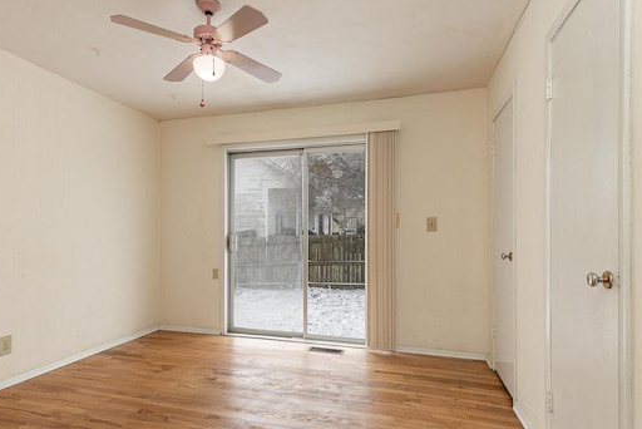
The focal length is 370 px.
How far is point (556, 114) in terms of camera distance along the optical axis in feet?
6.12

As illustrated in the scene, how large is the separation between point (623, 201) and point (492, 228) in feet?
7.12

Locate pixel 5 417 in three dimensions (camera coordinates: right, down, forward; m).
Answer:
(-1.99, 1.28, 2.22)

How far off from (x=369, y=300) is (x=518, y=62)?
234 cm

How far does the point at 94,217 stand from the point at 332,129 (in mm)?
2528

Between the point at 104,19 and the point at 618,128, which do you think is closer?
the point at 618,128

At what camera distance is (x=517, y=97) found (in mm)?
2525

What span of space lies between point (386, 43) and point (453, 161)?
4.66 ft

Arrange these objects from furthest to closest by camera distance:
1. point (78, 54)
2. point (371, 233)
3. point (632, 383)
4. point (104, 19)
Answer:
point (371, 233) → point (78, 54) → point (104, 19) → point (632, 383)

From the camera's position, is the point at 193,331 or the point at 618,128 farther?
the point at 193,331

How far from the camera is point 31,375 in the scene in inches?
112

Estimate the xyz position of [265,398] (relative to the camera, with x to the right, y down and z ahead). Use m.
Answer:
(-0.40, 1.30, 2.58)

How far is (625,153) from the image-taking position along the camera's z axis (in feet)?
4.11

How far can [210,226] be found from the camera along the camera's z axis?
4.31 meters

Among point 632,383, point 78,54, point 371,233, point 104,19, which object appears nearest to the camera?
point 632,383

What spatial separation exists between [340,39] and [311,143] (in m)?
1.47

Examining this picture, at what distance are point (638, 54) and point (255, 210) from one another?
3608mm

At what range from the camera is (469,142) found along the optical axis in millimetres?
3649

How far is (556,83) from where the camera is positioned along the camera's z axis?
187cm

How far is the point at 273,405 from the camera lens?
97.1 inches

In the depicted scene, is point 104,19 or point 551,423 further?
point 104,19

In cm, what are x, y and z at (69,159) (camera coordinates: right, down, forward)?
(-229, -49, 330)

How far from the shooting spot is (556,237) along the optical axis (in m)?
1.84
